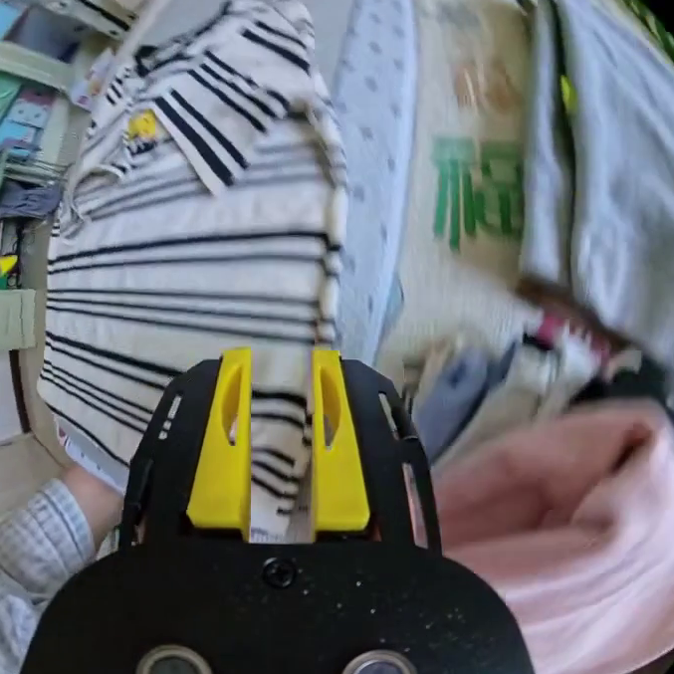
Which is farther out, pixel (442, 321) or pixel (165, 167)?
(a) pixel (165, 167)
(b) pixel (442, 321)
(a)
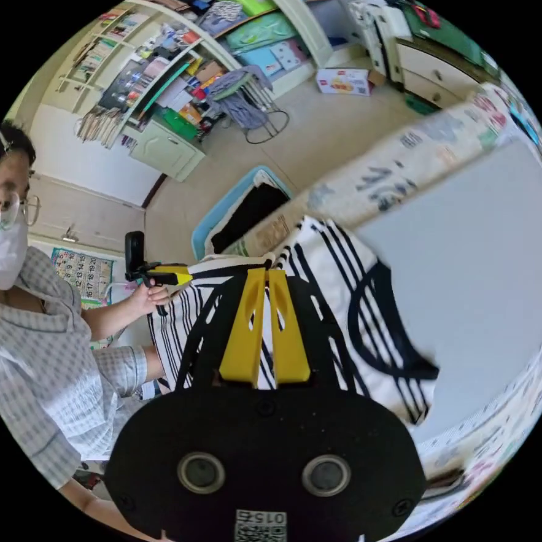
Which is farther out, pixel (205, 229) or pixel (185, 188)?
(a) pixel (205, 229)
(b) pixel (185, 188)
(b)
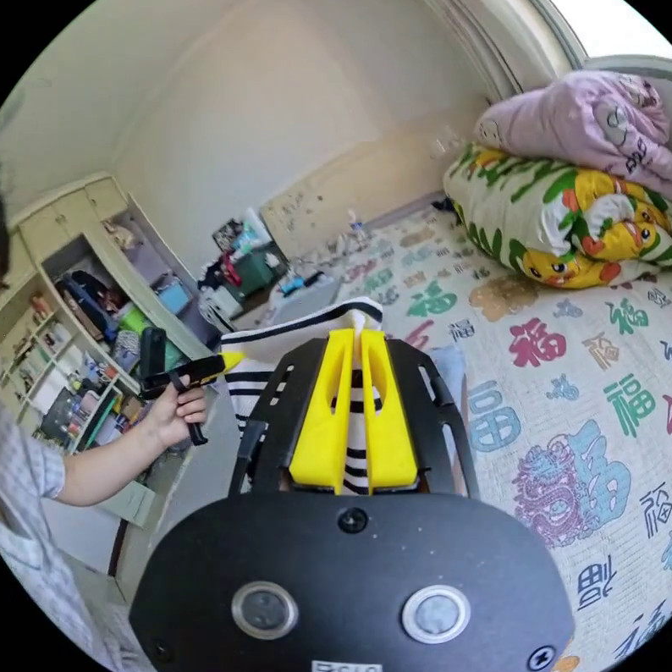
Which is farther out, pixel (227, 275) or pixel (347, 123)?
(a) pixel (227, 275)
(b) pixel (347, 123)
(a)
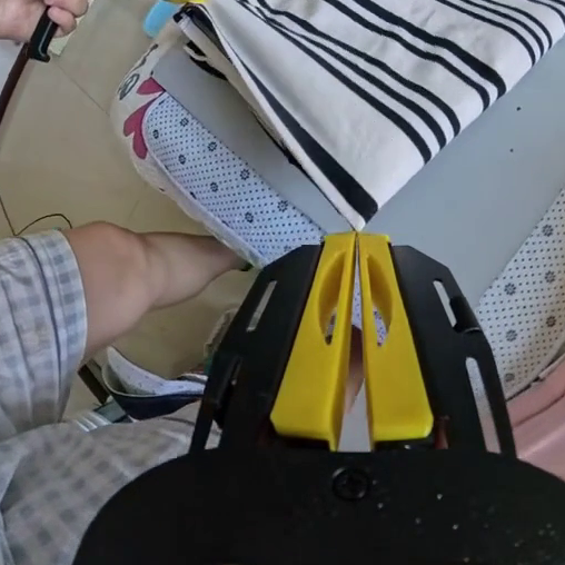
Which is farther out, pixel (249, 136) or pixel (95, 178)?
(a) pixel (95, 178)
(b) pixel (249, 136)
(a)
